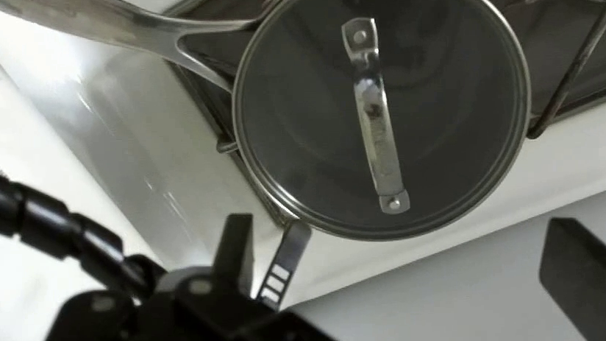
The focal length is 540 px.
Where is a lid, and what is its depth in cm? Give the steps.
Location: (448, 57)
Opposite edges: (234, 102), (528, 102)
Apparent size = 528 − 234 = 294 px
True size ≈ 16.7 cm
Distance = focal length × true size ÷ apparent size = 540 × 16.7 ÷ 294 = 30.7 cm
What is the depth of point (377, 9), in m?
0.294
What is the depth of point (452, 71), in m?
0.309
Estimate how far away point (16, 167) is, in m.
0.315
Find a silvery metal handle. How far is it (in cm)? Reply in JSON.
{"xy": [359, 31], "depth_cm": 28.1}
